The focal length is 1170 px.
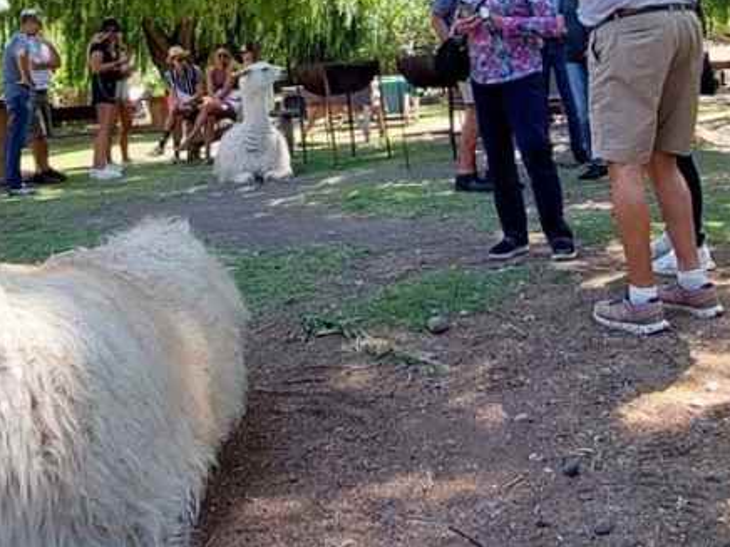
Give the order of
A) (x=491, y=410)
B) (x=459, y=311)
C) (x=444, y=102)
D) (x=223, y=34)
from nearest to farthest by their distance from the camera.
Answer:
(x=491, y=410), (x=459, y=311), (x=223, y=34), (x=444, y=102)

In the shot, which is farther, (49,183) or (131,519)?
(49,183)

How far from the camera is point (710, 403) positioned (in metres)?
4.02

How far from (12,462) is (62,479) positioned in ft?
0.52

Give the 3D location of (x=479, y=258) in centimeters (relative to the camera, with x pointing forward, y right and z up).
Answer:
(656, 64, 8)

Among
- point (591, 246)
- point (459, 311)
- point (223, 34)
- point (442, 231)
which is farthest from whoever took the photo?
point (223, 34)

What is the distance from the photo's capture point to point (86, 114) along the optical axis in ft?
87.6

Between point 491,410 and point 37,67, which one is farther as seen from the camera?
point 37,67

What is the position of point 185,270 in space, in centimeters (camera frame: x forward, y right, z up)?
(450, -70, 1)

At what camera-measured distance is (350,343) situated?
17.0 feet

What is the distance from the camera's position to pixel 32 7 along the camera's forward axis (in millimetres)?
17050

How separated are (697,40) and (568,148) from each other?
7768 millimetres

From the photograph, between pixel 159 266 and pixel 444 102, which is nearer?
pixel 159 266

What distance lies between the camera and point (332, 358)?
5018 mm

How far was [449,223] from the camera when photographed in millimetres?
7973

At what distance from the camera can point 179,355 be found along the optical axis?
153 inches

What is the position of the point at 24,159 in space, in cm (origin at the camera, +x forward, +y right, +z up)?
(1849, -543, 182)

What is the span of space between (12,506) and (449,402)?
1876 millimetres

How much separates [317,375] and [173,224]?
0.89 metres

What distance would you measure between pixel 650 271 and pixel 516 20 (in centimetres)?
176

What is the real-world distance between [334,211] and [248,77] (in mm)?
4577

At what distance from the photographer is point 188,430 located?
3.62 meters

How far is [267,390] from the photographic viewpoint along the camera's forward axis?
4749mm
